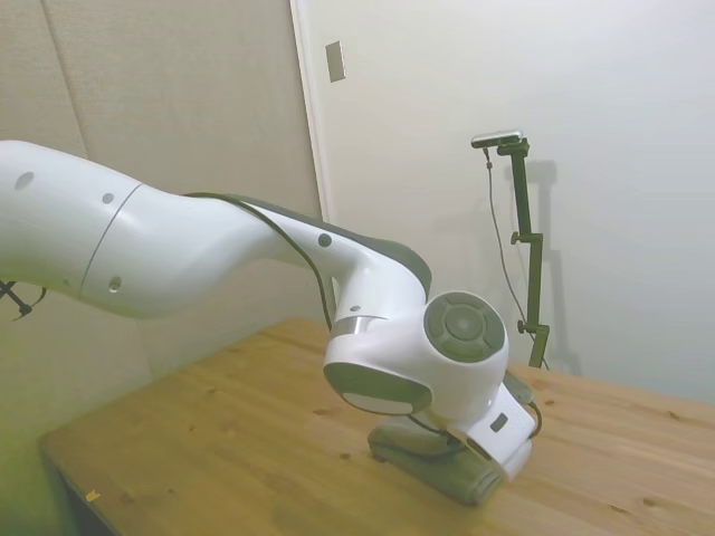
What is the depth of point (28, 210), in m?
0.31
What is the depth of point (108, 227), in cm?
34.7
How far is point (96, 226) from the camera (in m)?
0.33
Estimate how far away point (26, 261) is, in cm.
32.5
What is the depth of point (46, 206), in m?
0.32
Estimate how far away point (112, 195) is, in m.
0.34
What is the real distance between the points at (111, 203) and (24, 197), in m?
0.05
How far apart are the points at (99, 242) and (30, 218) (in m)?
0.05
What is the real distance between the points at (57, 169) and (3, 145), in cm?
4.1
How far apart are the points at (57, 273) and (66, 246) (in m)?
0.03
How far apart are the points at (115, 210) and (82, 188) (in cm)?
2.7
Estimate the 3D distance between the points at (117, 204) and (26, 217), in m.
0.06
